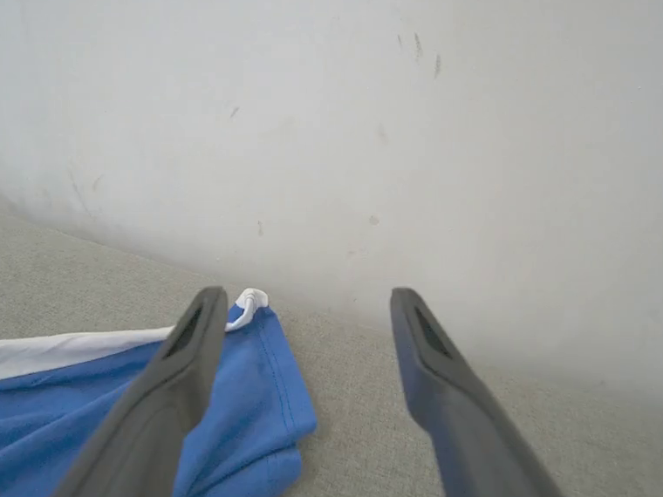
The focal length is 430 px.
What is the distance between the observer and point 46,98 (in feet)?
1.562

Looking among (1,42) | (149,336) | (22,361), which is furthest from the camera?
(1,42)

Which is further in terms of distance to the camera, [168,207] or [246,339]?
[168,207]

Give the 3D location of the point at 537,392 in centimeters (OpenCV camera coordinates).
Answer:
(15.8, 11.2, 34.0)

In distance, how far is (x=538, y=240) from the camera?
0.391 m

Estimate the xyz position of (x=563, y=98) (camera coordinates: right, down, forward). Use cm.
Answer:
(17.1, -11.1, 32.5)

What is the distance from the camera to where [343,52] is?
1.161 feet

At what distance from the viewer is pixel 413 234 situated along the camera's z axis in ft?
1.403

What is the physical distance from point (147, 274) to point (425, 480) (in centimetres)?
29.0

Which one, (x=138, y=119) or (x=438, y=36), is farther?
(x=138, y=119)

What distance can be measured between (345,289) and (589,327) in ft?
0.801

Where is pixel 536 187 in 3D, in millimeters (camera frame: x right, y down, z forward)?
(169, -51, 367)

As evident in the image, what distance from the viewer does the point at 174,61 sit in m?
0.403

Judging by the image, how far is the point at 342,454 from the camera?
260mm

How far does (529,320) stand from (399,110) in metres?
0.246

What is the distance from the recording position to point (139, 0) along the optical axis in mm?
381

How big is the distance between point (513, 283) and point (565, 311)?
0.056 m

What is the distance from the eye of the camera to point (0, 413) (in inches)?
8.84

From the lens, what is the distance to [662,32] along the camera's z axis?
0.285 meters

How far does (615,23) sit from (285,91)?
0.251 meters

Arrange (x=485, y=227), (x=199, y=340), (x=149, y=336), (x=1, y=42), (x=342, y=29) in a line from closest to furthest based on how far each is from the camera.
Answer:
(x=199, y=340)
(x=149, y=336)
(x=342, y=29)
(x=485, y=227)
(x=1, y=42)

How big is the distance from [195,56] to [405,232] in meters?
0.260

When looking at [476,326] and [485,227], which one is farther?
[476,326]
